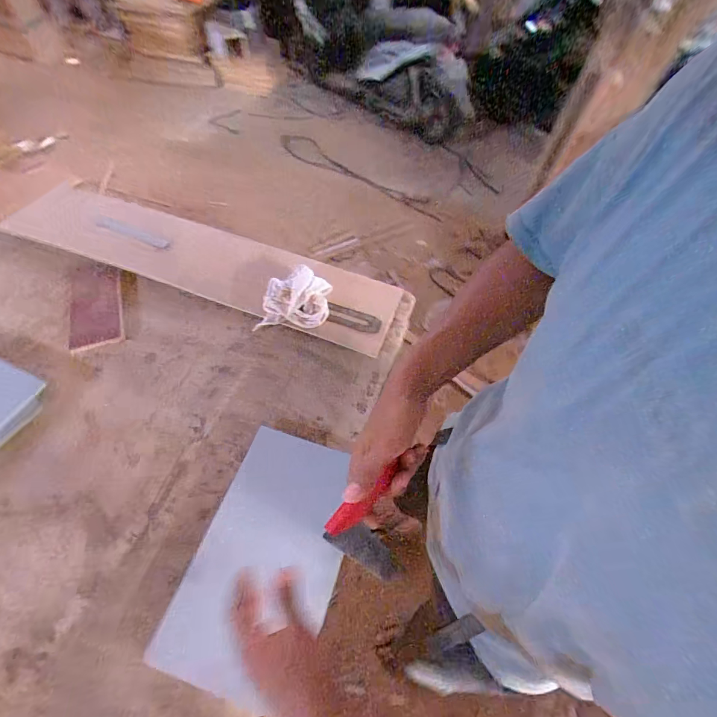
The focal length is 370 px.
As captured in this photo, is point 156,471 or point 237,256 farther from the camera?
point 237,256

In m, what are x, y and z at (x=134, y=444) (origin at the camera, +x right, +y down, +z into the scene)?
(-0.353, 0.136, 0.585)

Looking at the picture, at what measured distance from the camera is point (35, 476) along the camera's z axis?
1.813ft

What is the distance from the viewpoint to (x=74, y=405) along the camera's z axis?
61.7cm

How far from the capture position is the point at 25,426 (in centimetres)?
58.9

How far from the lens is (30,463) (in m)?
0.561

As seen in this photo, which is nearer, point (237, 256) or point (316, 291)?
point (316, 291)

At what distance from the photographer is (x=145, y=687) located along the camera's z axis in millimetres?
439

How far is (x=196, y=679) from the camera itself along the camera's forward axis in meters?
0.420

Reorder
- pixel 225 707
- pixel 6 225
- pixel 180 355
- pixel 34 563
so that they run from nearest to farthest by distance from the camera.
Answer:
pixel 225 707 → pixel 34 563 → pixel 180 355 → pixel 6 225

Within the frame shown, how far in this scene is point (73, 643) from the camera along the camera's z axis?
0.456 meters

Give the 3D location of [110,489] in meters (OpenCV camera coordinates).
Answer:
(-0.368, 0.195, 0.552)

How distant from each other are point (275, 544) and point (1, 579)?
0.355 meters

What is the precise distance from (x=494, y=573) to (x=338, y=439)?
0.939ft

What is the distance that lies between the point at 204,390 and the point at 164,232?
1.361 feet

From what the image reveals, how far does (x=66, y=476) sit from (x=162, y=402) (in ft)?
0.538

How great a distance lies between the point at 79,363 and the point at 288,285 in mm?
396

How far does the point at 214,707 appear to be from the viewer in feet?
1.412

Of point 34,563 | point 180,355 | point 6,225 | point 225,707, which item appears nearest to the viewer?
point 225,707

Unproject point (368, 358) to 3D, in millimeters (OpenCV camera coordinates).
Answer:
(19, -1, 696)

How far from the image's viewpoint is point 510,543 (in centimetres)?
41.5

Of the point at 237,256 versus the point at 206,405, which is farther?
the point at 237,256

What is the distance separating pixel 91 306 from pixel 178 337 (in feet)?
0.599
